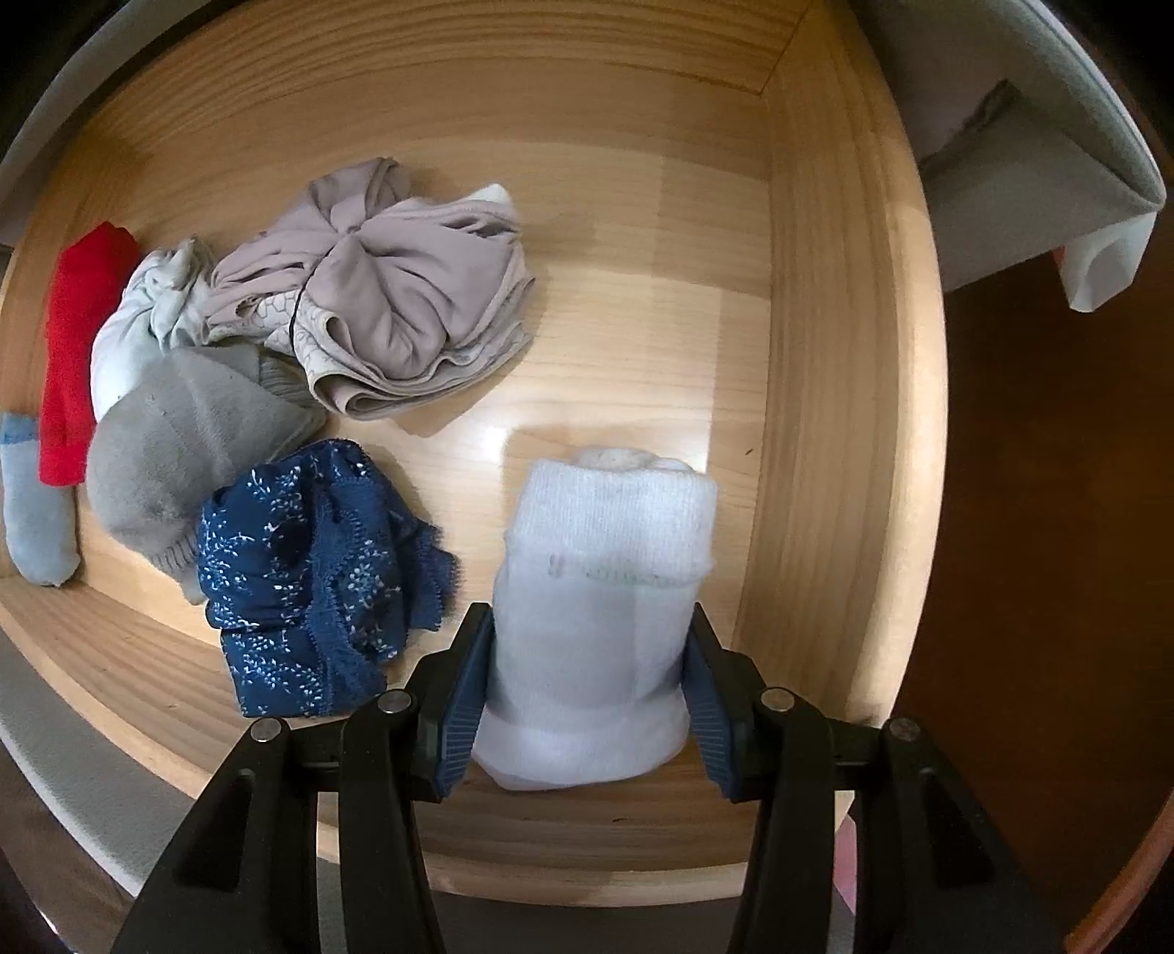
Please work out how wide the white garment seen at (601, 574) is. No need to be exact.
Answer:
0.04 metres
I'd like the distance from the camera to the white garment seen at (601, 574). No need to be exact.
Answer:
0.09 metres
